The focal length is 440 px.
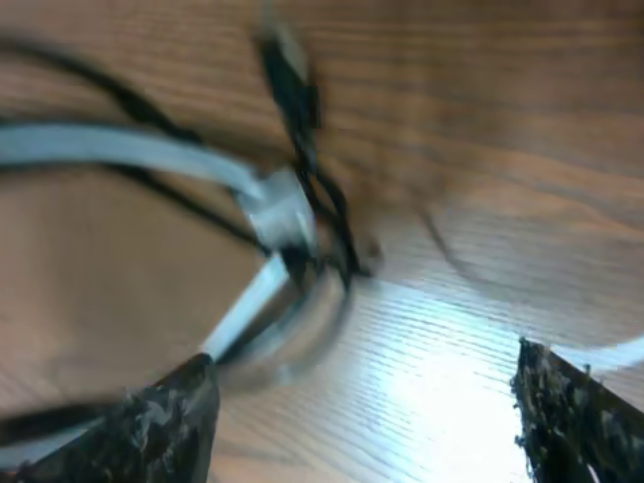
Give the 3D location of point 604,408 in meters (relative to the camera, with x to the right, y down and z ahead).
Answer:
(0.043, 0.025, 0.063)

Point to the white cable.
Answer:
[132, 150]

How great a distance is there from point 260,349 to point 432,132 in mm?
179

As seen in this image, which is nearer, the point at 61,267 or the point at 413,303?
the point at 413,303

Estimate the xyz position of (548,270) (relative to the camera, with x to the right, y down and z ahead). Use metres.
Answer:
(0.106, 0.013, 0.195)

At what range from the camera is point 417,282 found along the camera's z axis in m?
0.231

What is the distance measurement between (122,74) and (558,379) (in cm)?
35.7

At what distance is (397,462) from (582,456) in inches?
8.28

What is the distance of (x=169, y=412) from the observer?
75 millimetres

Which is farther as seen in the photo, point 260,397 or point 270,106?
point 260,397

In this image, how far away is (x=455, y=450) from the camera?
231 mm

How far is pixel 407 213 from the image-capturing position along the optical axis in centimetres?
22.9

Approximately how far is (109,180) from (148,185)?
4.6 centimetres

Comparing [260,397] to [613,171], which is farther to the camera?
[260,397]

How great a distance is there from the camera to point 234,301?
0.996 ft

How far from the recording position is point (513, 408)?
0.212 m

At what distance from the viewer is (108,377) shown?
1.297ft

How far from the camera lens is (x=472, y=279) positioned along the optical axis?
21.5cm
